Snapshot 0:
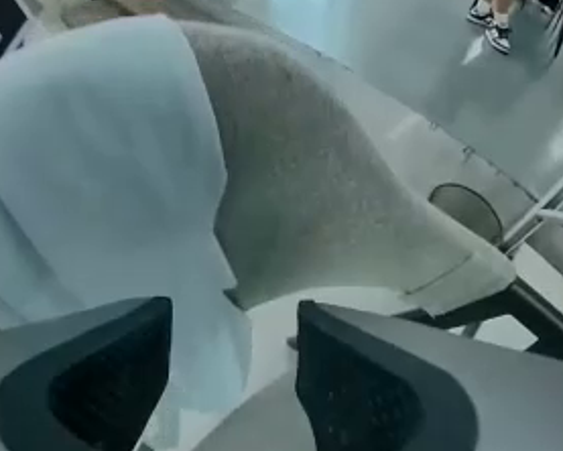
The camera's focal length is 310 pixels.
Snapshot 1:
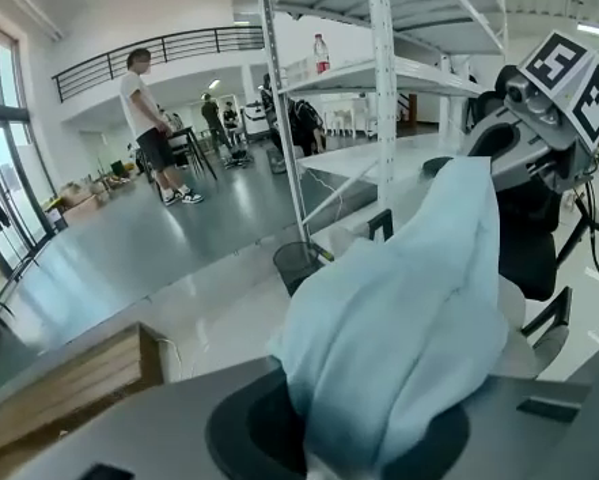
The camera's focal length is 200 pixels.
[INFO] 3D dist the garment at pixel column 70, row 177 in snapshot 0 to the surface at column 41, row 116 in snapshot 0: 2.9cm
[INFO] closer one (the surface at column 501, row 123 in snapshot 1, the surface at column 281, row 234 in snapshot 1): The surface at column 501, row 123 in snapshot 1
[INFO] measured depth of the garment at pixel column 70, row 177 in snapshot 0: 11.0cm
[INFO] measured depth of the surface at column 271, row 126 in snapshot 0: 15.2cm
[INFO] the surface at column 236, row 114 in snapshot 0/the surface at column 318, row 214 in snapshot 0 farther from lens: The surface at column 318, row 214 in snapshot 0
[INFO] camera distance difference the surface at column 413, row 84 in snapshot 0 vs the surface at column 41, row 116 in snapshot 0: 95.6cm
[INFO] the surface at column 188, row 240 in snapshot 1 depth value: 132.2cm
